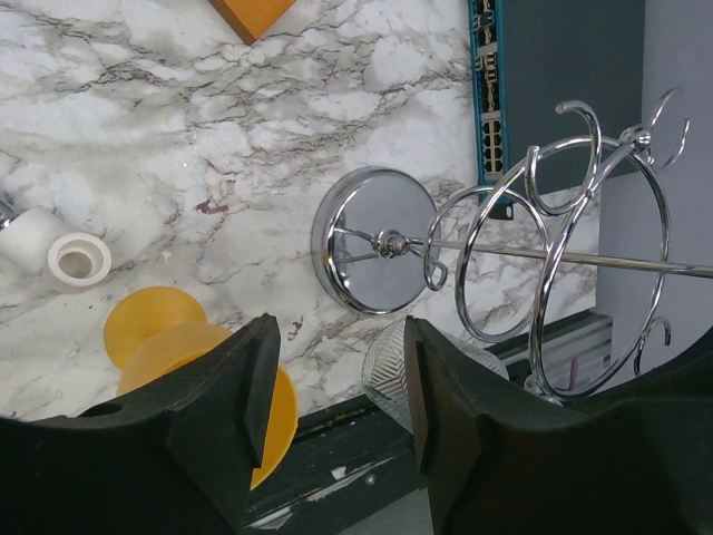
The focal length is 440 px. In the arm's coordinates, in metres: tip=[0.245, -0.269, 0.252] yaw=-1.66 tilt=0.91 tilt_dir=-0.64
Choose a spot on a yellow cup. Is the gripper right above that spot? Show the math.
Yellow cup: at (152, 322)
Spot straight below the gripper: (183, 262)
Gap right in the image ≈ -0.026 m
Gap up in the image ≈ -0.045 m
Image right, in the arm's axes = (cos(yaw), sin(yaw)) = (cos(-1.66), sin(-1.66)) = (-0.089, -0.996)
Image up, in the arm's axes = (-sin(yaw), cos(yaw)) = (0.996, -0.089)
Move = gap right × image right + gap up × image up = -0.026 × (-0.089, -0.996) + (-0.045) × (0.996, -0.089) = (-0.043, 0.030) m
Goal = tip + move = (0.245, -0.269) + (-0.043, 0.030) = (0.202, -0.239) m
Distance to move = √((-0.043)² + 0.030²) = 0.052 m
Lined up (within 0.02 m)? 0.052 ≥ 0.02, so no
